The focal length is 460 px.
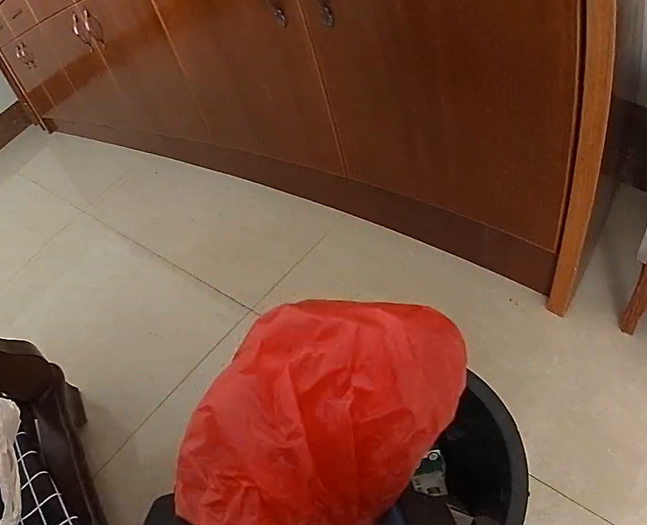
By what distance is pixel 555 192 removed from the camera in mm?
525

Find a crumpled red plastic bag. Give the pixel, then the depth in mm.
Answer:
(322, 430), 76 mm

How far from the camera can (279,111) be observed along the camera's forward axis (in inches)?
31.08

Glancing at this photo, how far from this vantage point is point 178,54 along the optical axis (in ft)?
2.782

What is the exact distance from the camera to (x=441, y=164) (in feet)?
2.083

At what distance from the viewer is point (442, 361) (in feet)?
0.283

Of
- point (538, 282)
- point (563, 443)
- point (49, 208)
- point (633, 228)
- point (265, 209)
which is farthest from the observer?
point (49, 208)

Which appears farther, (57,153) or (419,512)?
(57,153)

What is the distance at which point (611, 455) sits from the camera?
18.50 inches

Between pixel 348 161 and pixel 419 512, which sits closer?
pixel 419 512

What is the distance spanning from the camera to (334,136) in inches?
29.38

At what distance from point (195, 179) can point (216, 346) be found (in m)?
0.565

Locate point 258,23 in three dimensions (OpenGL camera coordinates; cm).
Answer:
(-9.7, 39.2, -65.7)

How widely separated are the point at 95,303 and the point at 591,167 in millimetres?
942

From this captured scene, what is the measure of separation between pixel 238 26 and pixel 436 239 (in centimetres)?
49.6

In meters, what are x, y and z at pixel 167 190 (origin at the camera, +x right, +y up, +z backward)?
(-0.407, 0.199, -1.144)

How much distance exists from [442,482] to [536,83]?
447 mm

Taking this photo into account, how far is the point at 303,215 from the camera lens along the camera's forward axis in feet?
3.047
